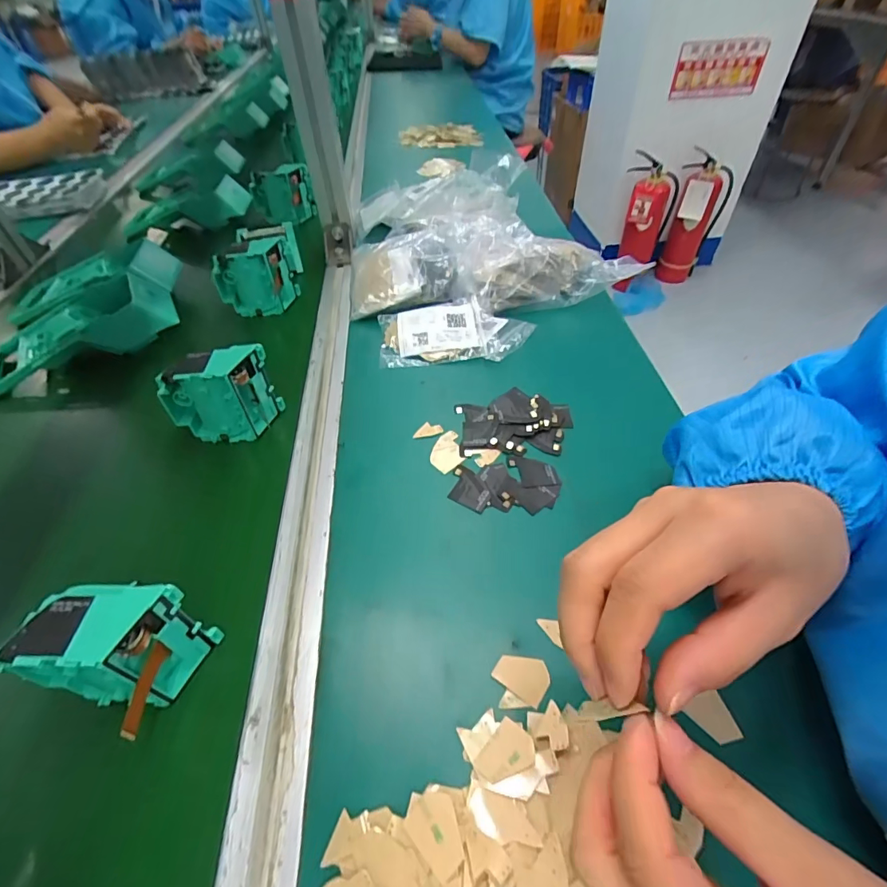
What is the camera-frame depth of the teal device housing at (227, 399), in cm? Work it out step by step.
Edge pixels: (158, 397), (282, 398)
True span across the line of sight: about 10.4 cm
Span in pixels = sqrt((282 - 158)^2 + (398 - 397)^2) = 124 px
Focal length: about 460 px
Depth = focal length * true span / span in pixels = 460 * 10.4 / 124 = 38.6 cm
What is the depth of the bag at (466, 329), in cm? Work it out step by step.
Edge pixels: (382, 337), (535, 327)
True span across the line of sight: about 15.8 cm
Span in pixels = sqrt((535 - 382)^2 + (337 - 327)^2) = 153 px
Depth = focal length * true span / span in pixels = 460 * 15.8 / 153 = 47.5 cm
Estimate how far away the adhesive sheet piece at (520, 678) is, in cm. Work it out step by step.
Edge pixels: (491, 677), (550, 677)
True span across the line of sight: about 3.3 cm
Span in pixels = 550 - 491 = 59 px
Depth = focal length * true span / span in pixels = 460 * 3.3 / 59 = 25.7 cm
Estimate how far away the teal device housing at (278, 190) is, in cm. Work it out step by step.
Edge pixels: (250, 189), (312, 189)
True span across the line of sight: about 9.4 cm
Span in pixels = 312 - 250 = 62 px
Depth = focal length * true span / span in pixels = 460 * 9.4 / 62 = 69.7 cm
